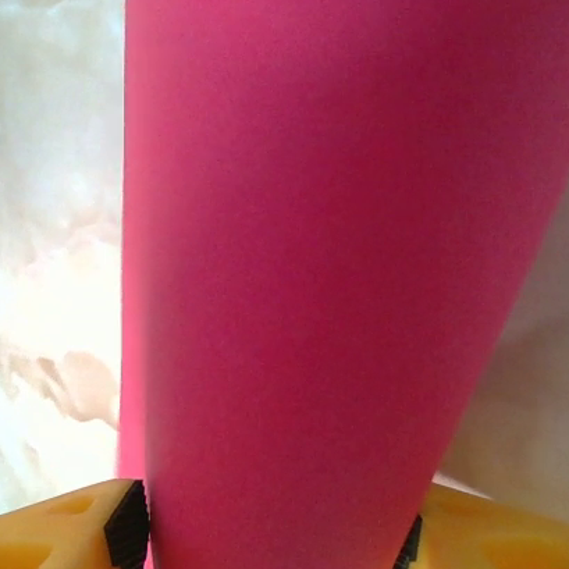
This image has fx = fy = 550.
(1) Is the pink paper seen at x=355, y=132 positioned less than 0.03 meters from the arm's fingertips?
Solution: Nope
